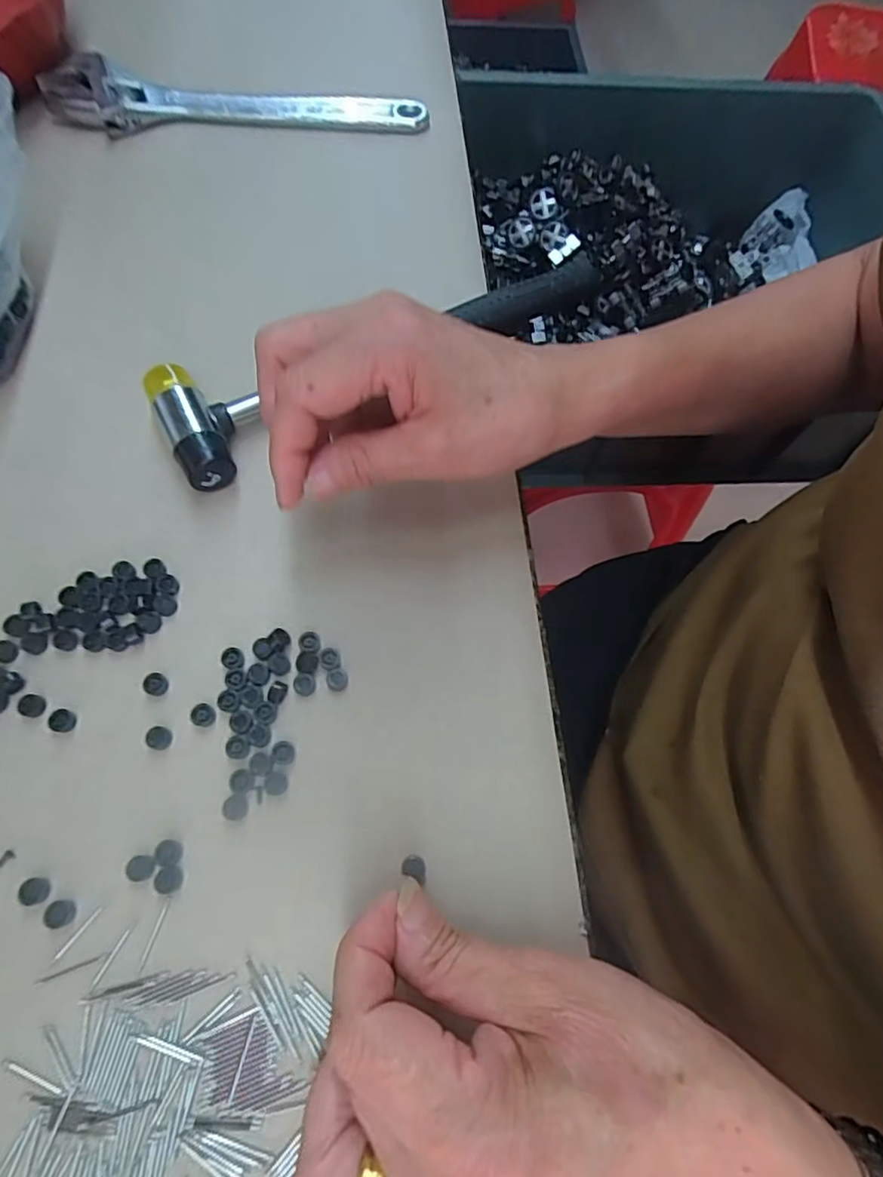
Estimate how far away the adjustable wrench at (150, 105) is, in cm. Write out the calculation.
Edge pixels: (39, 75), (421, 132)
Real span across the view ~ 25.3 cm
Span in pixels = sqrt((421 - 39)**2 + (132 - 75)**2) = 386 px
Focal length ~ 590 px
Distance = focal length * real span / span in pixels = 590 * 25.3 / 386 = 38.7 cm
